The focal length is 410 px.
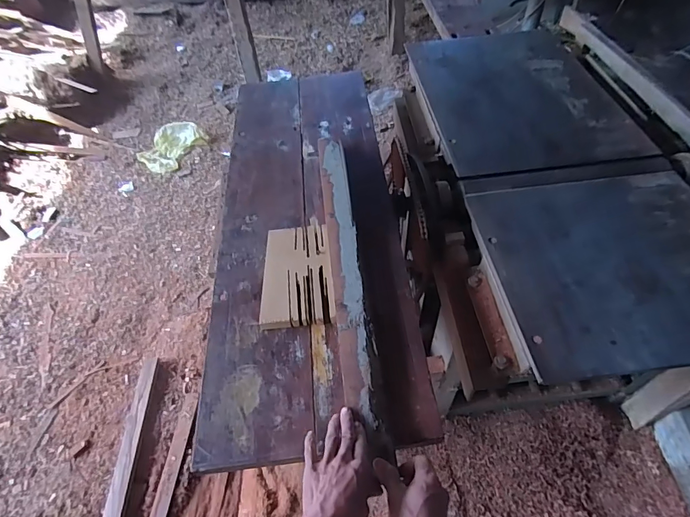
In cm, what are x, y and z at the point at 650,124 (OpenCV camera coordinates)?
(81.9, -36.0, 111.0)

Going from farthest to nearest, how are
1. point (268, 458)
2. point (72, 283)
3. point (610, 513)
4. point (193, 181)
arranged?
point (193, 181) → point (72, 283) → point (610, 513) → point (268, 458)

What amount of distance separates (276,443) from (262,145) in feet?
2.418

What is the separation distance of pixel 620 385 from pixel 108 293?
1.990 meters

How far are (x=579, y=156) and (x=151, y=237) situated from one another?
1804 millimetres

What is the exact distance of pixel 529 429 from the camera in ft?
4.253

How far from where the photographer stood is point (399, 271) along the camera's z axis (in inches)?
31.18

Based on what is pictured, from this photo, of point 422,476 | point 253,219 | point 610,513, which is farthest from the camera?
point 610,513

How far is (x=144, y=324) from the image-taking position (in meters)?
1.705

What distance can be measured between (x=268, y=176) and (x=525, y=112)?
0.717 m

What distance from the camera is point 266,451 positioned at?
24.44 inches

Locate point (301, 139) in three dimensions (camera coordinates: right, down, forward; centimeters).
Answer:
(-11.5, -31.5, 108.9)

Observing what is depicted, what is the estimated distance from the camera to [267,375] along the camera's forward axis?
0.693 m

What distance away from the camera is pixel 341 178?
3.038 ft

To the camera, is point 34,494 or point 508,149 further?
point 34,494

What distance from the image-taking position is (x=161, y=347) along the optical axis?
64.00 inches

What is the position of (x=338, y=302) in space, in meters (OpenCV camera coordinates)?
(-0.012, 0.078, 0.734)

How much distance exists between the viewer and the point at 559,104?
3.798ft

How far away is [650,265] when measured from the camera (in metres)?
0.802

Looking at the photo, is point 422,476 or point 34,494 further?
point 34,494

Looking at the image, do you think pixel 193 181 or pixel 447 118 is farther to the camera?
pixel 193 181

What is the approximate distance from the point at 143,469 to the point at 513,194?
1.366 meters

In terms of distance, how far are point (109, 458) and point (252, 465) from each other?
1.045 metres
